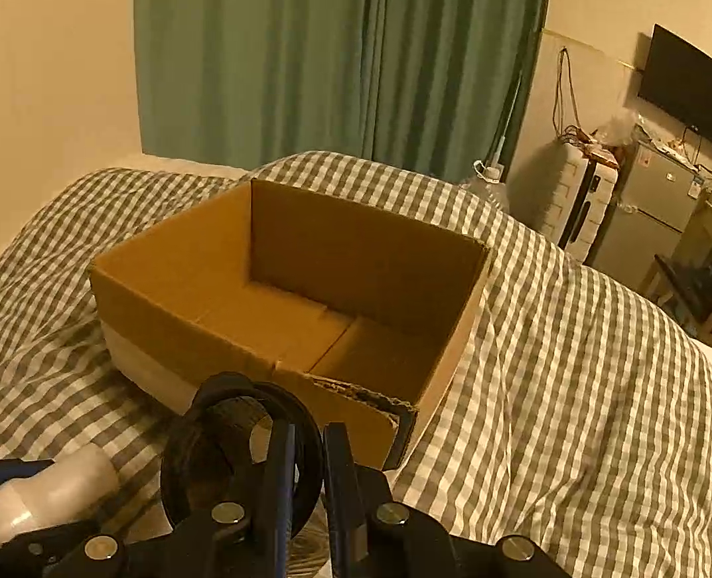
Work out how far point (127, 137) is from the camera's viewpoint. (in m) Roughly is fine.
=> 0.82
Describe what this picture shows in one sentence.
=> An open, empty cardboard box sits on a checkered bedspread in front of a dark gripper, with green curtains, a suitcase, a small fridge and a wall-mounted screen in the background.
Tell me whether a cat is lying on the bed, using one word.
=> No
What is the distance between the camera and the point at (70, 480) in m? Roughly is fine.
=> 0.16
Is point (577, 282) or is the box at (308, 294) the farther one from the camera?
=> point (577, 282)
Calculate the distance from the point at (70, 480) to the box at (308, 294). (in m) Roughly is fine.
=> 0.27
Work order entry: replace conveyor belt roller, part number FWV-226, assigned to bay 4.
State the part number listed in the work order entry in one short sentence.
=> The part number is FWV-226.
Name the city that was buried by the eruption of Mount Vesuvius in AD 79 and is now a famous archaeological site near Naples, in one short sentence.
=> The city was Pompeii.
